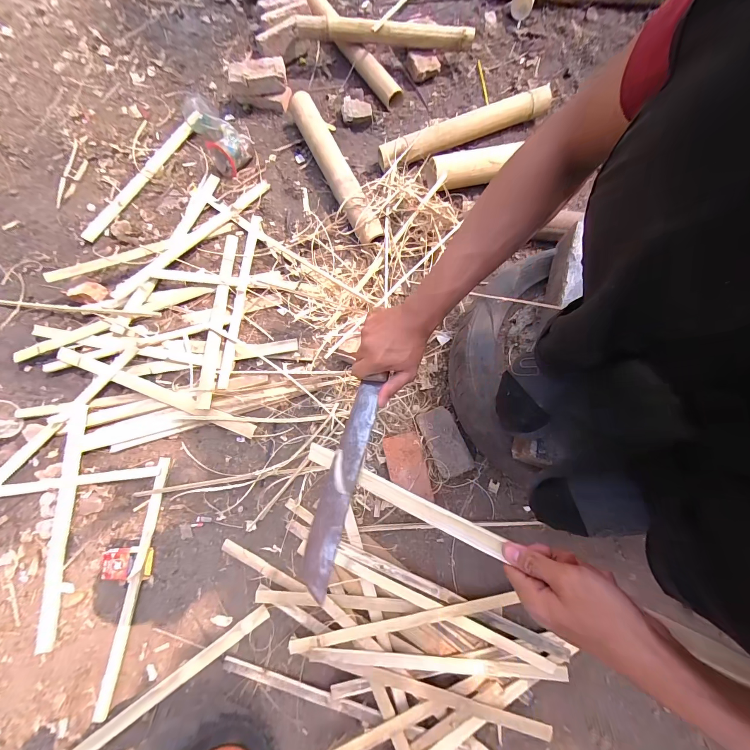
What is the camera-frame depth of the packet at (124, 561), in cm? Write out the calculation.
Edges: (101, 564), (153, 565)
True size across the line of sight ~ 11.8 cm
Size in pixels = sqrt((153 - 101)**2 + (565 - 564)**2) = 52 px
Focal length ~ 320 px
Depth = focal length * true size / size in pixels = 320 * 11.8 / 52 = 72.6 cm
